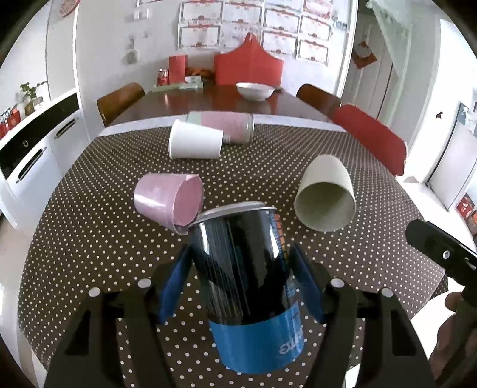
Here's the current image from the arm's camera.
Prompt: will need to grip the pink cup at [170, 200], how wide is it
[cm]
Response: 6.0

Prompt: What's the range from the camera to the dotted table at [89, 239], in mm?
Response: 184

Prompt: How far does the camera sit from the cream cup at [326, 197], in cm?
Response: 24.3

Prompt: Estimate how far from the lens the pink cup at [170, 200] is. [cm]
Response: 17.4

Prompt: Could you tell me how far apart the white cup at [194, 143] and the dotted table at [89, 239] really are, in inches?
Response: 8.8

